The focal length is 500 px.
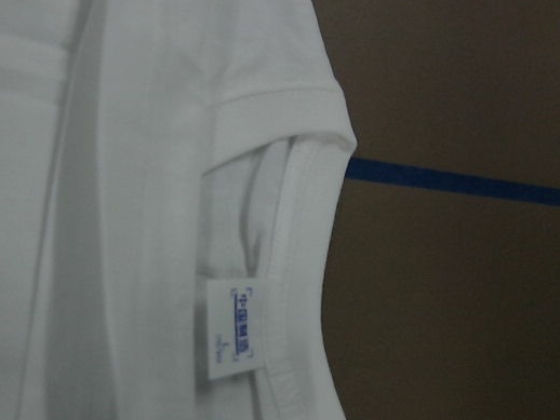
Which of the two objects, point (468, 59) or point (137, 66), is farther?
point (468, 59)

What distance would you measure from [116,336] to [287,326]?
59 mm

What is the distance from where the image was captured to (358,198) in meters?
0.21

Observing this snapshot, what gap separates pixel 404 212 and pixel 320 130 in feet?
0.18

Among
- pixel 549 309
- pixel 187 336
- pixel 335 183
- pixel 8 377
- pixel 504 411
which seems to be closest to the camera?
pixel 8 377

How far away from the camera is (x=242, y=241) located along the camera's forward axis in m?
0.17

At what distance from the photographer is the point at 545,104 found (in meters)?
0.30

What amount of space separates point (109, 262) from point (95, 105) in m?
0.05

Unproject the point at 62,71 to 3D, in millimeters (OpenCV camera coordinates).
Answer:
(-70, -44, 156)

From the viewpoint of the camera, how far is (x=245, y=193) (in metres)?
0.18

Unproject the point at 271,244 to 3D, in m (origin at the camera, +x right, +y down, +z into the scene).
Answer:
(-0.003, 0.012, 0.180)

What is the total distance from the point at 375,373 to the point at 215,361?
0.07 m

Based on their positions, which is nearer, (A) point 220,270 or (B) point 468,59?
(A) point 220,270

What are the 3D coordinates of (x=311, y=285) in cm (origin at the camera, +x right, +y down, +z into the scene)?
(1.2, 2.8, 18.6)

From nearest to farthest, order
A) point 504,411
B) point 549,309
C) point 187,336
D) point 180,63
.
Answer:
point 187,336, point 180,63, point 504,411, point 549,309

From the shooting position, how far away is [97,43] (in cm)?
16.4

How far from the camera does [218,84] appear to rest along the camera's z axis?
18.5 centimetres

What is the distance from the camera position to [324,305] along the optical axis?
0.19 m

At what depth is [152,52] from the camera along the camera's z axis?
0.17 metres

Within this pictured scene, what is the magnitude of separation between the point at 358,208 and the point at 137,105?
99mm

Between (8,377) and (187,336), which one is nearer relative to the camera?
(8,377)

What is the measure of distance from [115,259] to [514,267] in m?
0.20

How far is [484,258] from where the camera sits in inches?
9.67
